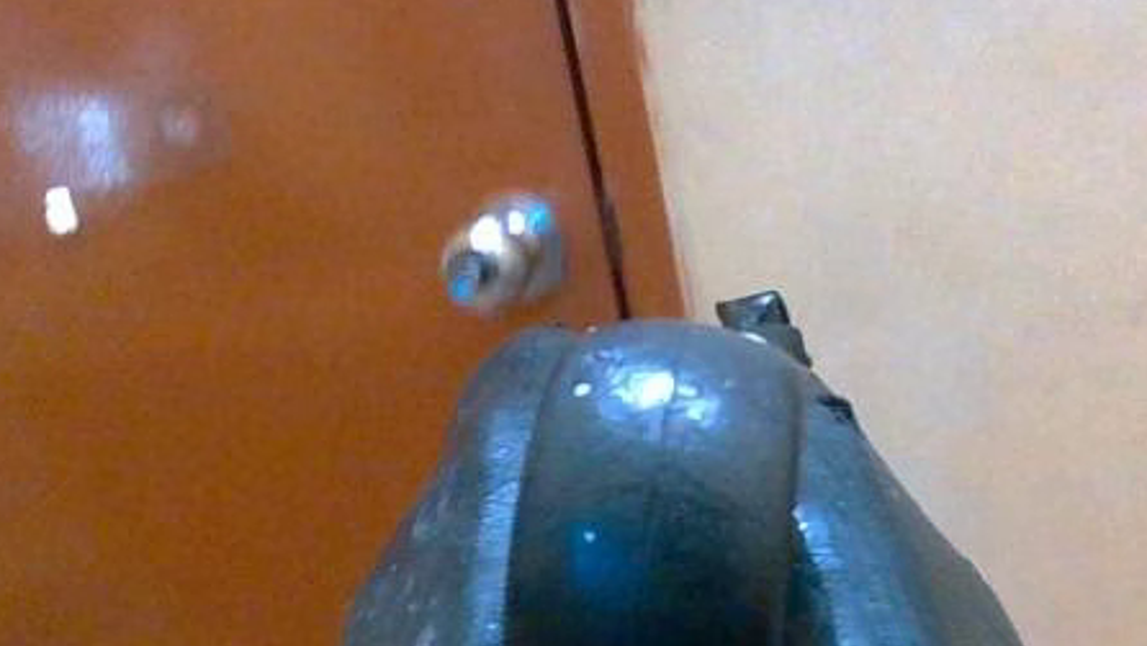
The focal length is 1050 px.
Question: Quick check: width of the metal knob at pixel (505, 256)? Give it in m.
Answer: around 0.068 m

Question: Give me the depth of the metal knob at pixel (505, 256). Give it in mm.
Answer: around 538 mm

